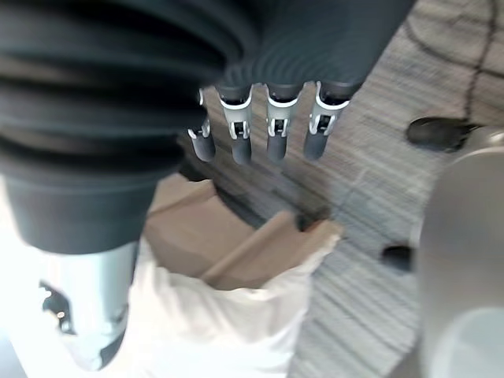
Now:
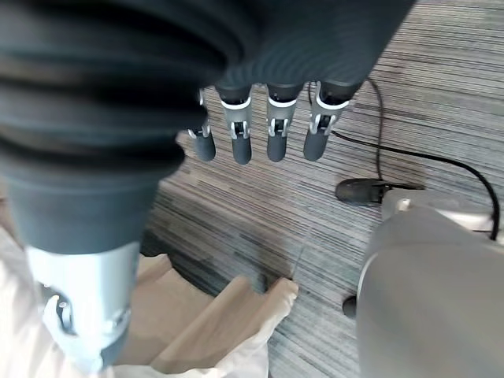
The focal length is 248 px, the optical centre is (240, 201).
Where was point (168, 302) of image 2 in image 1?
[210, 226]
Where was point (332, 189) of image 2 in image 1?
[402, 127]
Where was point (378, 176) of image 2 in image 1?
[463, 116]
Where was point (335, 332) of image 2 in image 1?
[366, 279]
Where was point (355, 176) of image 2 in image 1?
[434, 114]
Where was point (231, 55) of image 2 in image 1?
on the gripper
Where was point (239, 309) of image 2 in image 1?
[280, 241]
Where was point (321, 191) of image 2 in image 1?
[388, 129]
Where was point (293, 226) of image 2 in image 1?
[344, 167]
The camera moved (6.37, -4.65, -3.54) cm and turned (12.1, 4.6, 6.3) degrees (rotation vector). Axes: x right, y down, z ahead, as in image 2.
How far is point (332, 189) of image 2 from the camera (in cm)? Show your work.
Match in image 1: (402, 127)
Lens distortion: small
Without the rotation = (402, 127) rotated by (-12.1, -4.6, -6.3) degrees = (363, 169)
Shift in x = 363 - 332 = 31 px
Pixels from centre = 363 - 240 = 123 px
Depth = (focal length * move right - pixels from centre * move ahead) / shift = (248 * 6.37 - 123 * (-3.54)) / 31 = (1579.76 - (-435.42)) / 31 = 2015.18 / 31 = 65.0 cm
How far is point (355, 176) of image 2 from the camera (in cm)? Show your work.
Match in image 1: (434, 114)
Lens distortion: small
Without the rotation = (434, 114) rotated by (-12.1, -4.6, -6.3) degrees = (388, 155)
Shift in x = 388 - 355 = 33 px
Pixels from centre = 388 - 240 = 148 px
Depth = (focal length * move right - pixels from centre * move ahead) / shift = (248 * 6.37 - 148 * (-3.54)) / 33 = (1579.76 - (-523.92)) / 33 = 2103.68 / 33 = 63.7 cm
